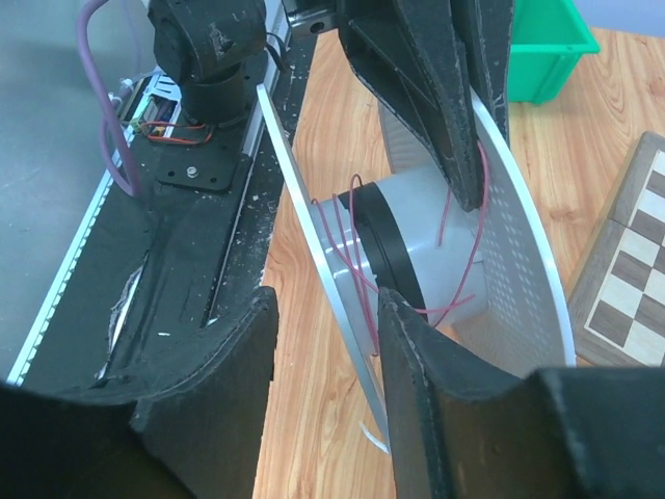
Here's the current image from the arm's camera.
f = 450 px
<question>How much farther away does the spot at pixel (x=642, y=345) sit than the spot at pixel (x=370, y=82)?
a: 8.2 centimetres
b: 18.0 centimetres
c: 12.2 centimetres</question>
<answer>b: 18.0 centimetres</answer>
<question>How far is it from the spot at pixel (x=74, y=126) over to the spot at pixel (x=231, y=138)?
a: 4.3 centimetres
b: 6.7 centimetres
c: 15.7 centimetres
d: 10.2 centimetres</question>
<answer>c: 15.7 centimetres</answer>
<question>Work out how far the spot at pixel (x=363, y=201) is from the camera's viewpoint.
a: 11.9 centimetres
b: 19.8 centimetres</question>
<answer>b: 19.8 centimetres</answer>
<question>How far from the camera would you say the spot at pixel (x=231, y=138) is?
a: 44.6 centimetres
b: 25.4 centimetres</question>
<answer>a: 44.6 centimetres</answer>
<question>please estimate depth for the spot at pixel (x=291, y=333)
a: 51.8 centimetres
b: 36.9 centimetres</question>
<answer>b: 36.9 centimetres</answer>
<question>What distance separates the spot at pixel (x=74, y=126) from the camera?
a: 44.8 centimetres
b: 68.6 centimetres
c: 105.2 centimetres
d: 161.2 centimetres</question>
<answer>a: 44.8 centimetres</answer>
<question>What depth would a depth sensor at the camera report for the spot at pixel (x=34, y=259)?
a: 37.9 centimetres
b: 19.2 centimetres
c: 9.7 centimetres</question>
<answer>a: 37.9 centimetres</answer>
